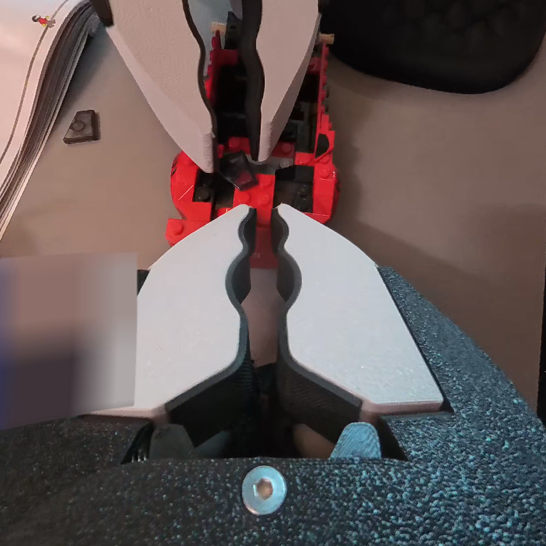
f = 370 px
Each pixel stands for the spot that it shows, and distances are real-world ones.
Query: How distant is pixel column 420, row 27 from pixel column 464, row 389? A rough figure will do. Tell me briefly.
Result: About 19 cm.
Query: what depth is pixel column 429, row 73 at
A rough figure will do. Tell me briefly.
Result: 18 cm, roughly.
Query: Does pixel column 420, row 27 or pixel column 200, row 258 sit farther from the camera? Tell me briefly.
Result: Pixel column 420, row 27, I'd say.
Query: depth from camera for pixel column 464, row 389
A rough figure will do. Tell me briefly.
Result: Around 7 cm.
Query: Range to pixel column 368, row 424? A rough figure will do. Tell me briefly.
Result: About 6 cm from the camera.
